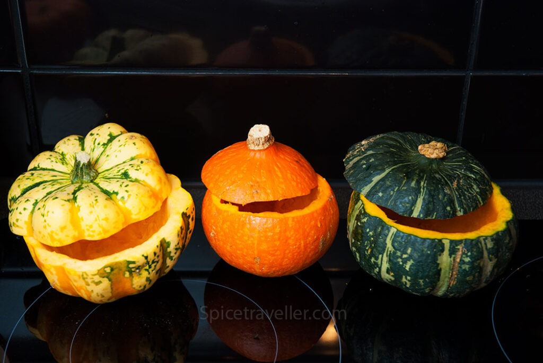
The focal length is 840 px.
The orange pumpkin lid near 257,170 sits 767 millimetres from the camera.
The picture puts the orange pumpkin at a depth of 823 millimetres.
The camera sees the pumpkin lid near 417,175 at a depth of 746 millimetres.
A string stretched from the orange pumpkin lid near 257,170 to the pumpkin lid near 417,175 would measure 143 millimetres.
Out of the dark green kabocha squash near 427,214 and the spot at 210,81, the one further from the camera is the spot at 210,81.
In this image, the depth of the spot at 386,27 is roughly 857 millimetres.
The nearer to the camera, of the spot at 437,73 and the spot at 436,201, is the spot at 436,201.
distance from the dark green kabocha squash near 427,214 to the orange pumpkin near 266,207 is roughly 168 millimetres
